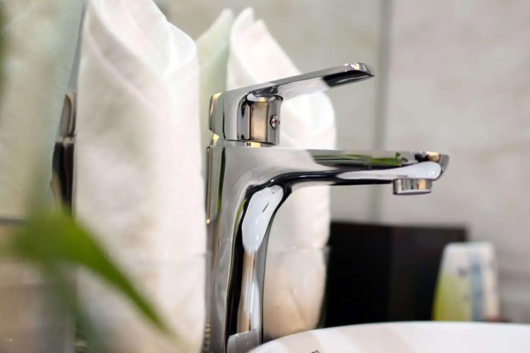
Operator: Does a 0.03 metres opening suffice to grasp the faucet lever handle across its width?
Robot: No
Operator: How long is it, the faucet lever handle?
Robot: 0.114 metres
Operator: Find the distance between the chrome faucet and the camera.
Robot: 0.704 metres
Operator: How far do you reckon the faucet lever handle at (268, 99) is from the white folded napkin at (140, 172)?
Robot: 0.154 metres
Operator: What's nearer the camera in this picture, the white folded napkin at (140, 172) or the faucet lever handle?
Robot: The white folded napkin
